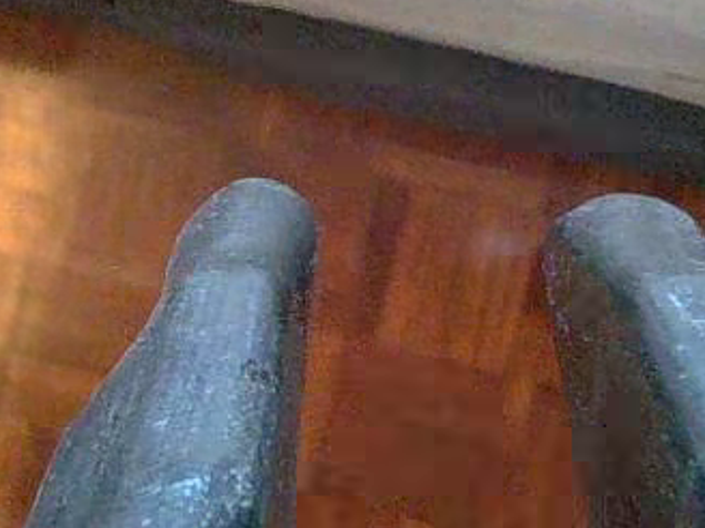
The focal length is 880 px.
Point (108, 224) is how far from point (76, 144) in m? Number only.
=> 0.068
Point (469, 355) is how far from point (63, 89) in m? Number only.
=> 0.387
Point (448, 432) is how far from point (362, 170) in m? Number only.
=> 0.222
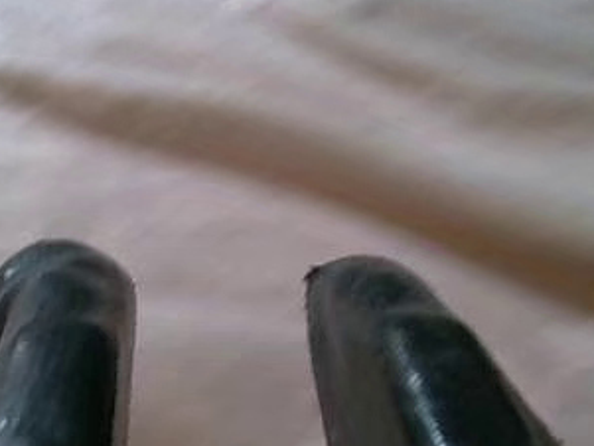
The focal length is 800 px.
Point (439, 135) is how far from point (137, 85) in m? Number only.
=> 0.101
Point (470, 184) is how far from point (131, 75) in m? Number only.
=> 0.121
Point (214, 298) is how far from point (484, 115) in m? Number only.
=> 0.114
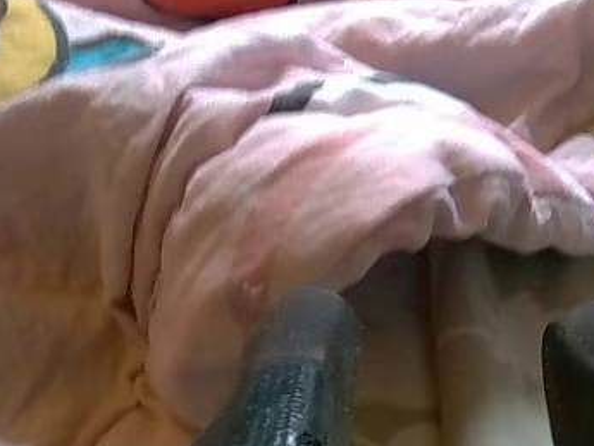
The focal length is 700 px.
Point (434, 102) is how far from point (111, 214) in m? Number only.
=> 0.107
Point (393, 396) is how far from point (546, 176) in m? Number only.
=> 0.091
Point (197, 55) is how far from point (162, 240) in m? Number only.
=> 0.056
